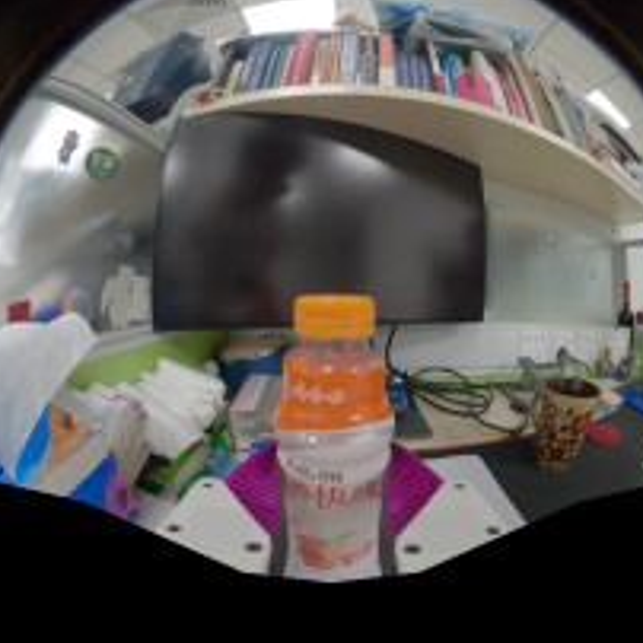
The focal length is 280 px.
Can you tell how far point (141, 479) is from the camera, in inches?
8.2 inches
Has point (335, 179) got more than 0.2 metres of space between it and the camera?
yep
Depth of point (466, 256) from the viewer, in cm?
44.1 centimetres
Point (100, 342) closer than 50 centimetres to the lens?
yep
